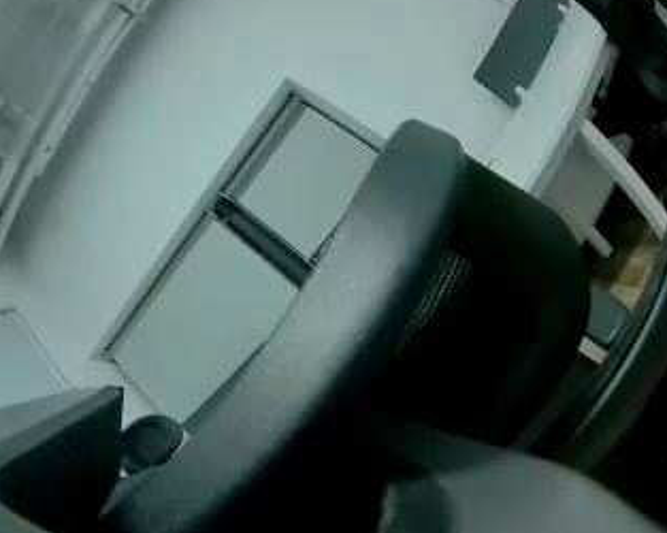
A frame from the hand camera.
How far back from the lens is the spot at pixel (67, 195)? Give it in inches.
~61.8 inches

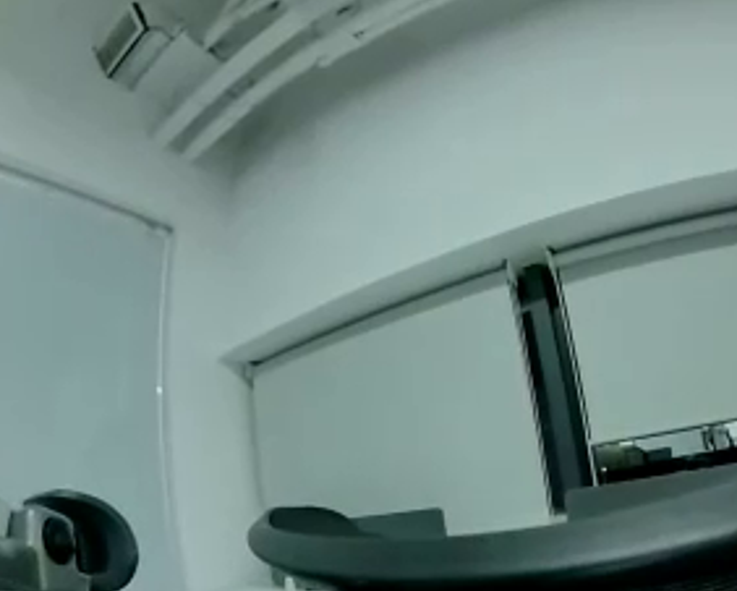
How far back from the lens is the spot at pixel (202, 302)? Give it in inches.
~73.3 inches

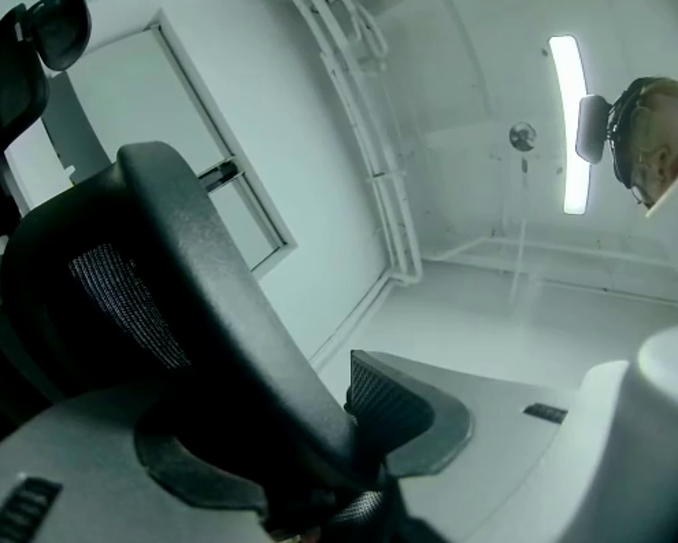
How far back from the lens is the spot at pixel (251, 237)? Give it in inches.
~59.2 inches

